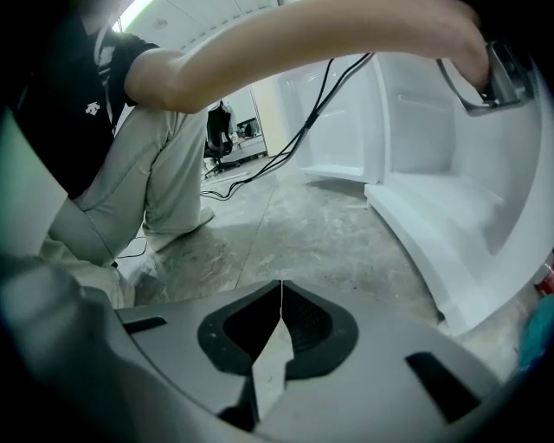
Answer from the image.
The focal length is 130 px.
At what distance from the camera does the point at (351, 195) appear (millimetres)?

333 millimetres

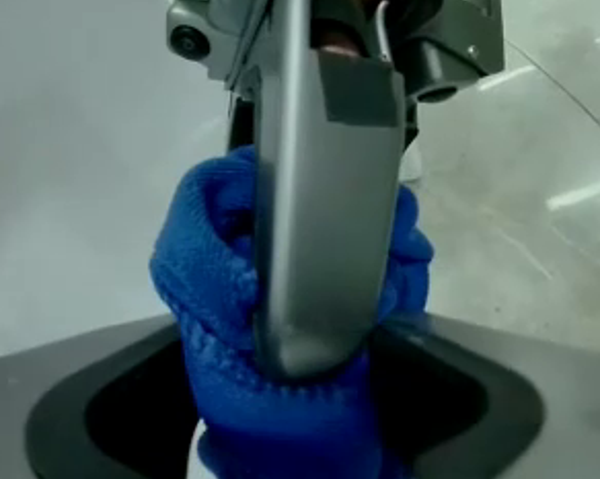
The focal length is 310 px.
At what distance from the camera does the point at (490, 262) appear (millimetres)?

277 millimetres

